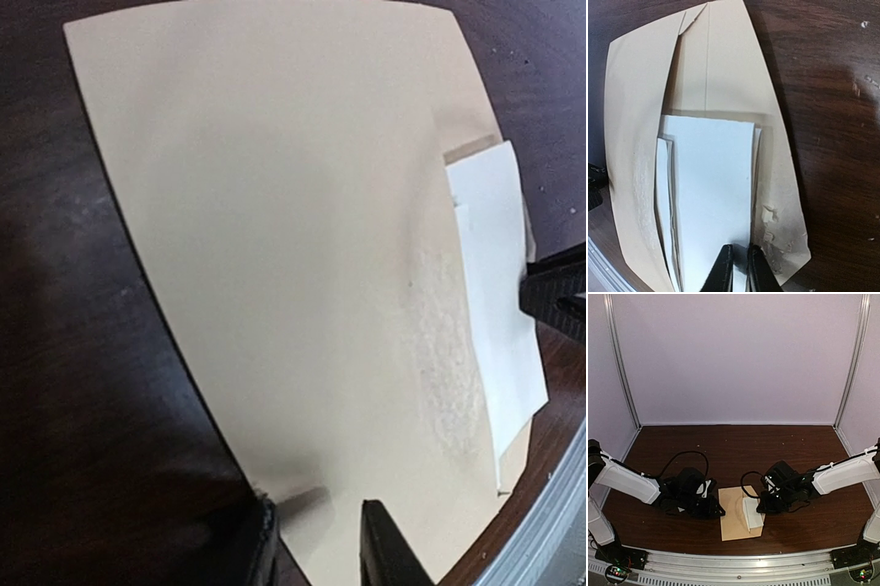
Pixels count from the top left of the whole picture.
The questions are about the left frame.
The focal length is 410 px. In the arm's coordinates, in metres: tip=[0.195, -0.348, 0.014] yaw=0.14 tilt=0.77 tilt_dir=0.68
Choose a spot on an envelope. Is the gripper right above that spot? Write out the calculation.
Envelope: pixel (282, 242)
Going straight down, the gripper lands at: (299, 504)
Gap right in the picture ≈ -0.007 m
Gap up in the picture ≈ 0.067 m
Picture right, in the arm's axes = (cos(yaw), sin(yaw)) = (cos(0.14), sin(0.14)) = (0.990, 0.140)
Picture up, in the arm's axes = (-sin(yaw), cos(yaw)) = (-0.140, 0.990)
Move = gap right × picture right + gap up × picture up = -0.007 × (0.990, 0.140) + 0.067 × (-0.140, 0.990) = (-0.016, 0.065) m
Target = tip + move = (0.195, -0.348) + (-0.016, 0.065) = (0.179, -0.283) m
Length of the move = √((-0.016)² + 0.065²) = 0.067 m
Lined up (within 0.02 m)? 0.067 ≥ 0.02, so no
